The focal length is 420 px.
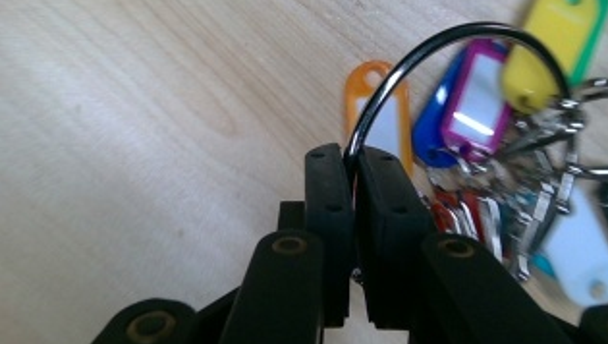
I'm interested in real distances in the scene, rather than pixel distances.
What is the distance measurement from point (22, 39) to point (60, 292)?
90 mm

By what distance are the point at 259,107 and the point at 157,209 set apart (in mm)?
52

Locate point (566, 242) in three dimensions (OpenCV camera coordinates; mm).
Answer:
(96, 26, 151)

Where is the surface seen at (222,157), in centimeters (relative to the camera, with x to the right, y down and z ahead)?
(-2.9, -0.5, 15.0)

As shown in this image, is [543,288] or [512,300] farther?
[543,288]

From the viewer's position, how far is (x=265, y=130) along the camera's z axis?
0.488 feet

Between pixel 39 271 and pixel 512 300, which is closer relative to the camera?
pixel 512 300

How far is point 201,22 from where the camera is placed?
5.67 inches

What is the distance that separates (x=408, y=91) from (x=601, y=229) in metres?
0.090

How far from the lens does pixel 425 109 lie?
147 mm

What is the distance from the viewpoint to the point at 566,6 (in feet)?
0.466

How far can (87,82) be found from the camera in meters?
0.146

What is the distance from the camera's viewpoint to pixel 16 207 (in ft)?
0.496

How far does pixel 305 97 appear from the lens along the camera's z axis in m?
0.148

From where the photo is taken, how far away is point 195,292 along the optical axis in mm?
155

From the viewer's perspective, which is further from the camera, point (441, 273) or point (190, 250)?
point (190, 250)

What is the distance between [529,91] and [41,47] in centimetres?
17.0

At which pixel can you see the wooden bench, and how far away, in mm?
(99, 80), 146 mm
